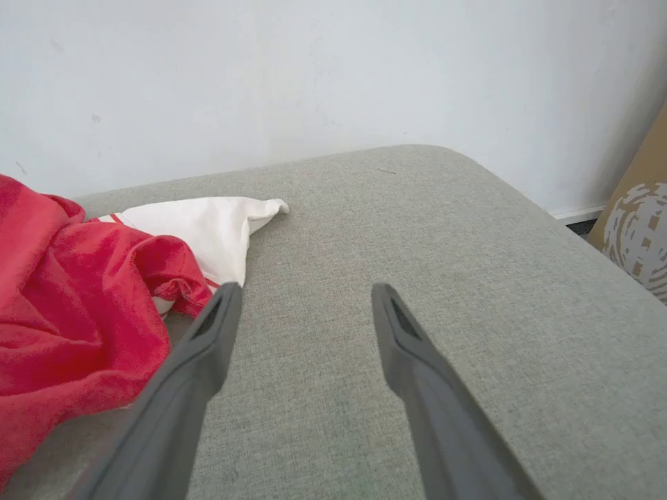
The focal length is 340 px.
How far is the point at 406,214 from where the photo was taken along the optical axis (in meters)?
0.298

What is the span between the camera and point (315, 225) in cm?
28.2

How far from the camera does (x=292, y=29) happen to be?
1.360 ft

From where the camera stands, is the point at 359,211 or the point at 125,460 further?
the point at 359,211

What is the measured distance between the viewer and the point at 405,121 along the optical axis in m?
0.538

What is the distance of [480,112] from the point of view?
564 millimetres

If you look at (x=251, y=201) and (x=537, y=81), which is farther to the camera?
(x=537, y=81)

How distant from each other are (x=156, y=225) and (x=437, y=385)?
240 millimetres

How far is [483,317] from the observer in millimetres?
214

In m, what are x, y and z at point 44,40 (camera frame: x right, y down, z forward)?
(-0.326, -0.237, 0.349)

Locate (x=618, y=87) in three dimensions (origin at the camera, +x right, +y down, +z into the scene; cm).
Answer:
(48.8, -28.0, 60.3)

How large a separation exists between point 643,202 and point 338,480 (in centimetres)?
77.3

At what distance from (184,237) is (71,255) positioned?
7.2cm

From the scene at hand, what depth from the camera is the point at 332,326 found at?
203mm

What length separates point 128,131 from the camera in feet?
1.431

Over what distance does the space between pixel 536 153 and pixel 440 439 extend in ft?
2.346

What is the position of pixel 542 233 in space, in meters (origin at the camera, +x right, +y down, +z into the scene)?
(0.170, -0.013, 0.292)

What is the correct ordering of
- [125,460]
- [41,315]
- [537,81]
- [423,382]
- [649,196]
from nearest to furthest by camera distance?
[125,460] → [423,382] → [41,315] → [537,81] → [649,196]

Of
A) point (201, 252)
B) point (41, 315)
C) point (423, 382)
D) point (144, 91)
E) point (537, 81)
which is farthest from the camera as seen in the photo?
point (537, 81)

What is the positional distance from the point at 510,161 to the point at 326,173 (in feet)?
1.447

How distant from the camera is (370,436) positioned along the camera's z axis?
0.522 ft

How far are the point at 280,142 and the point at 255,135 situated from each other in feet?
0.126

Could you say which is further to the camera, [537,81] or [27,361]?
[537,81]
